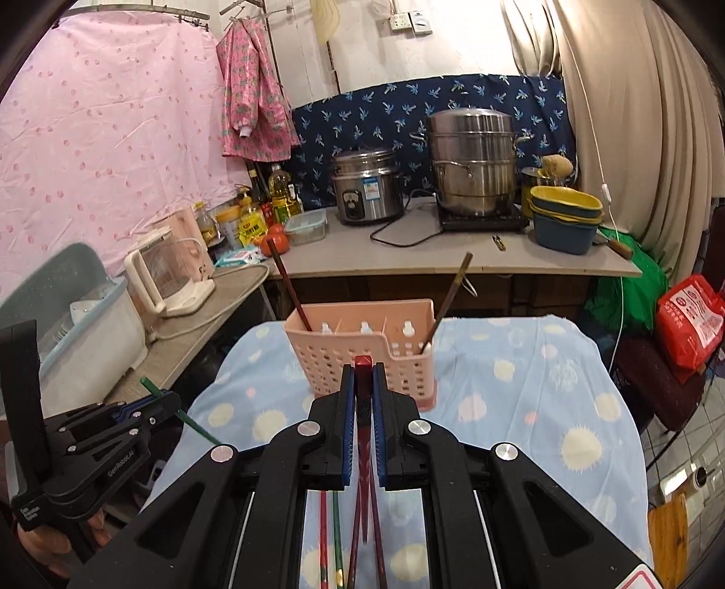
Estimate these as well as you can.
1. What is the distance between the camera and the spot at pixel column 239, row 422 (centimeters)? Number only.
40.0
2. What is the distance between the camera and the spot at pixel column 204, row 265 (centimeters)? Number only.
77.0
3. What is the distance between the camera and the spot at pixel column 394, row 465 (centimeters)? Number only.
6.8
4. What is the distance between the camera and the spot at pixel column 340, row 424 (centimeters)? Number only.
8.3
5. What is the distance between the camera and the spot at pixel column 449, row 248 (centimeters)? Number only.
71.6
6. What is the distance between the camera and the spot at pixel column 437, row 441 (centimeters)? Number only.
7.1
